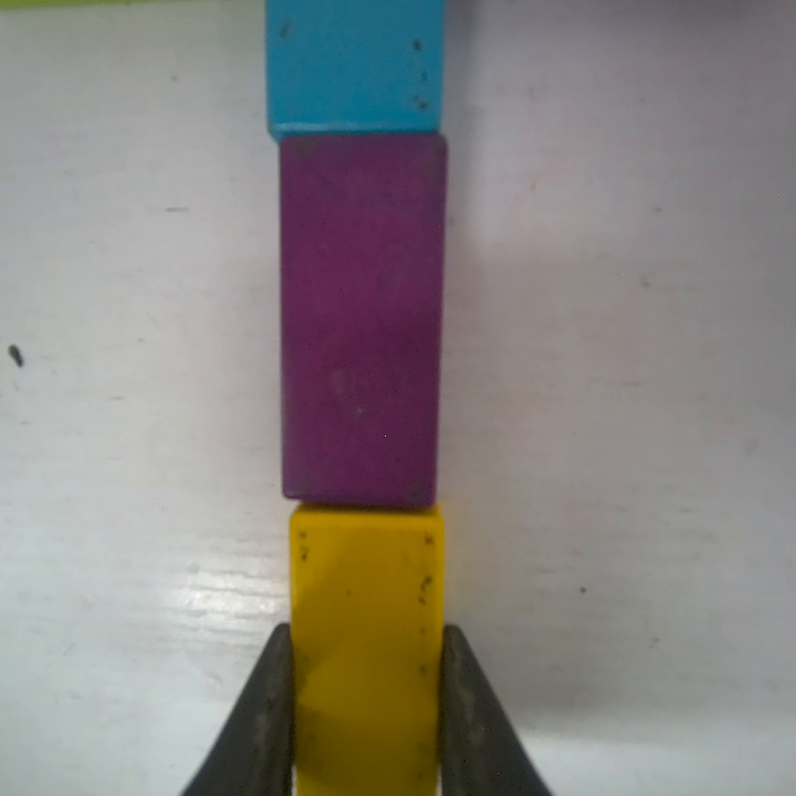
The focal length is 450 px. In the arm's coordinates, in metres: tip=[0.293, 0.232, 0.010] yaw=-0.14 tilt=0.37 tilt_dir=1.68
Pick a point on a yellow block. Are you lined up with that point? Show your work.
Yellow block: pixel (367, 585)
Spot straight below the gripper: (365, 649)
Offset right in the picture ≈ 0.001 m
Offset up in the picture ≈ 0.020 m
Picture right, in the arm's axes = (cos(yaw), sin(yaw)) = (cos(-0.14), sin(-0.14)) = (0.990, -0.140)
Picture up, in the arm's axes = (-sin(yaw), cos(yaw)) = (0.140, 0.990)
Move = offset right × picture right + offset up × picture up = 0.001 × (0.990, -0.140) + 0.020 × (0.140, 0.990) = (0.004, 0.020) m
Goal = tip + move = (0.293, 0.232) + (0.004, 0.020) = (0.297, 0.252) m
Length of the move = √(0.004² + 0.020²) = 0.02040 m
Lined up (within 0.02 m)? 0.02040 ≥ 0.02, so no
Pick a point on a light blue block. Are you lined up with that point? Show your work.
Light blue block: pixel (354, 64)
Spot straight below the gripper: (365, 649)
Offset right in the picture ≈ -0.001 m
Offset up in the picture ≈ 0.102 m
Picture right, in the arm's axes = (cos(yaw), sin(yaw)) = (cos(-0.14), sin(-0.14)) = (0.990, -0.140)
Picture up, in the arm's axes = (-sin(yaw), cos(yaw)) = (0.140, 0.990)
Move = offset right × picture right + offset up × picture up = -0.001 × (0.990, -0.140) + 0.102 × (0.140, 0.990) = (0.013, 0.101) m
Goal = tip + move = (0.293, 0.232) + (0.013, 0.101) = (0.306, 0.333) m
Length of the move = √(0.013² + 0.101²) = 0.102 m
Lined up (within 0.02 m)? 0.102 ≥ 0.02, so no
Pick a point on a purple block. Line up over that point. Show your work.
Purple block: pixel (361, 316)
Spot straight below the gripper: (365, 649)
Offset right in the picture ≈ 0.000 m
Offset up in the picture ≈ 0.065 m
Picture right, in the arm's axes = (cos(yaw), sin(yaw)) = (cos(-0.14), sin(-0.14)) = (0.990, -0.140)
Picture up, in the arm's axes = (-sin(yaw), cos(yaw)) = (0.140, 0.990)
Move = offset right × picture right + offset up × picture up = 0.000 × (0.990, -0.140) + 0.065 × (0.140, 0.990) = (0.009, 0.064) m
Goal = tip + move = (0.293, 0.232) + (0.009, 0.064) = (0.302, 0.296) m
Length of the move = √(0.009² + 0.064²) = 0.065 m
Already lined up (within 0.02 m)? 0.065 ≥ 0.02, so no
